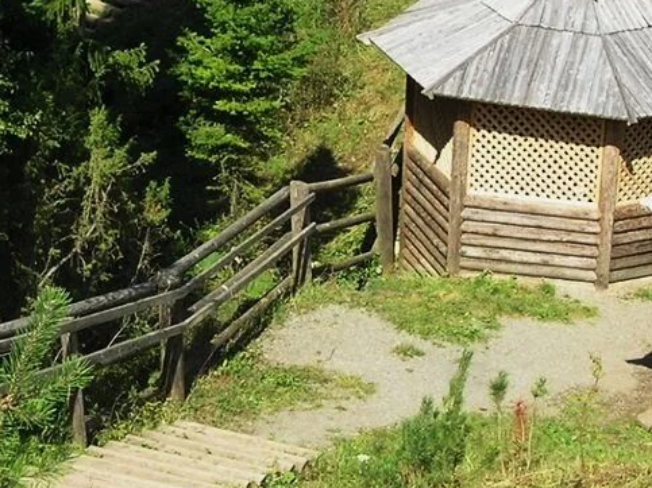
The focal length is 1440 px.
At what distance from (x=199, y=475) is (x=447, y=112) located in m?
7.75

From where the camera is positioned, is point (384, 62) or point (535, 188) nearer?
point (535, 188)

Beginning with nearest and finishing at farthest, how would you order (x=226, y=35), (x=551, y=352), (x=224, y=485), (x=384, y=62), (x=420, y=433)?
(x=420, y=433) < (x=224, y=485) < (x=551, y=352) < (x=226, y=35) < (x=384, y=62)

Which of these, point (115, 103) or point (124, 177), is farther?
point (115, 103)

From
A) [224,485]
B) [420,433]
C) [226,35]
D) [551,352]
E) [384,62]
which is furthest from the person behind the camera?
[384,62]

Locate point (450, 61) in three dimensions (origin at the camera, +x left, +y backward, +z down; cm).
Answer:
(-143, -1654, -211)

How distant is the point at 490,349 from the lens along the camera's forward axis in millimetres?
15122

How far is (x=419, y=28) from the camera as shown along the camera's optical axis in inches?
691

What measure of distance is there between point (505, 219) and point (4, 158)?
18.9 ft

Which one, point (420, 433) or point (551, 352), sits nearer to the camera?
point (420, 433)

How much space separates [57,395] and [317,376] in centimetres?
899

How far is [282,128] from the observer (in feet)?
79.6

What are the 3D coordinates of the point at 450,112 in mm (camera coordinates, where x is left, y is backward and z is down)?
(-1481, -17130, -1570)

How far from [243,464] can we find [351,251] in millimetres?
8659

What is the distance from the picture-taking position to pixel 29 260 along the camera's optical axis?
1631 cm

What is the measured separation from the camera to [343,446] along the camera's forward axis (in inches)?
476

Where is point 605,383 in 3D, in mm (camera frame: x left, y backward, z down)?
(-2777, -14311, 1387)

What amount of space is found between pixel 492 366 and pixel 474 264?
2550 mm

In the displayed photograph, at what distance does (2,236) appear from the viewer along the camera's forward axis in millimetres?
14954

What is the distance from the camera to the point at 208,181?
2342 cm

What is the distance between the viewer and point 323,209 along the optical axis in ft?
73.4

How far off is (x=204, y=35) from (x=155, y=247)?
225 inches

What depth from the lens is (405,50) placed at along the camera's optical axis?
676 inches
